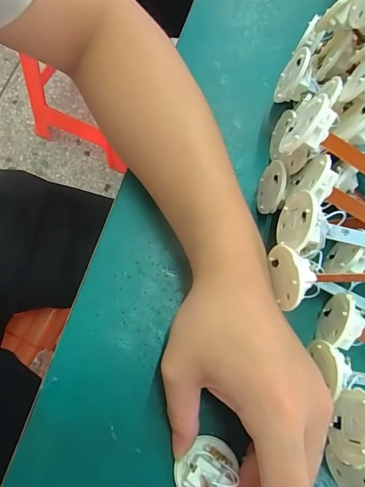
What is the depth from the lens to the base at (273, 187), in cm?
25.9
